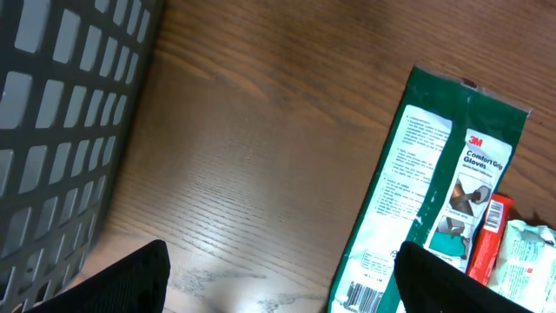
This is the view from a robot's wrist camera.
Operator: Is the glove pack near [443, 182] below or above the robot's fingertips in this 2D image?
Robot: above
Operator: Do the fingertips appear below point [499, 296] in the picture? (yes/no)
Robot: no
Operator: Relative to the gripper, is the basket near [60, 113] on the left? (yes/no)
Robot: yes
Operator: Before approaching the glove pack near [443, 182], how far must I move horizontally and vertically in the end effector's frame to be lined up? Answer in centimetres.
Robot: right: 17 cm, then down: 8 cm
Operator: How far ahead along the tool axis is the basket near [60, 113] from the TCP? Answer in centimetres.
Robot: approximately 8 cm
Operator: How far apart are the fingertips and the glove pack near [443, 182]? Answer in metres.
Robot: approximately 0.26 m
